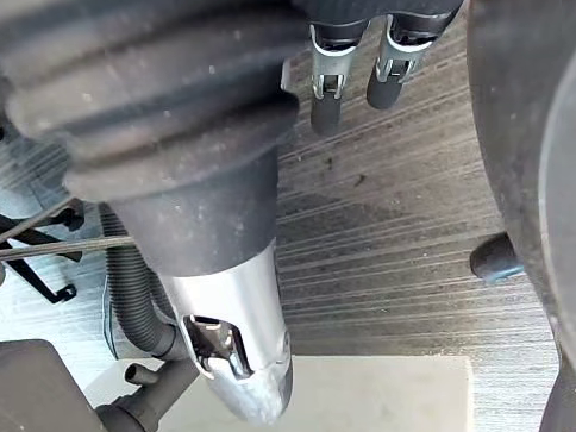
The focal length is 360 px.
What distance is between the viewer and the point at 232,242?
56 mm

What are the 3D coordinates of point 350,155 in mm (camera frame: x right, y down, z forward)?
(100, -98, 615)

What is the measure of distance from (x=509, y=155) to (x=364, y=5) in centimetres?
5.1

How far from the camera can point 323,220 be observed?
663mm

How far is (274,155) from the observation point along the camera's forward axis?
5.7cm

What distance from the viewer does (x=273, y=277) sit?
67 millimetres

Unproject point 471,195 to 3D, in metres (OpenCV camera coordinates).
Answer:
(0.274, -0.028, 0.582)

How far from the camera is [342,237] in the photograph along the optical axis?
66.1 cm

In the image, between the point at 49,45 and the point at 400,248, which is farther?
the point at 400,248

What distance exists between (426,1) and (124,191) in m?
0.09

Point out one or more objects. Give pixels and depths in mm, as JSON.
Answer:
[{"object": "dark wood floor", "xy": [400, 250], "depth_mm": 638}]

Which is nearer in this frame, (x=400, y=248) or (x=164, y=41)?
(x=164, y=41)

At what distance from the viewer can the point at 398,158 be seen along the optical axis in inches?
23.45

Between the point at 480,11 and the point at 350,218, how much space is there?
1.879 feet

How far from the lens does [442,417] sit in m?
0.61

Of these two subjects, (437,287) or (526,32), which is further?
(437,287)

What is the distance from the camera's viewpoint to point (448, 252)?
2.027 ft

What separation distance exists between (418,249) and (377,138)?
19.7cm
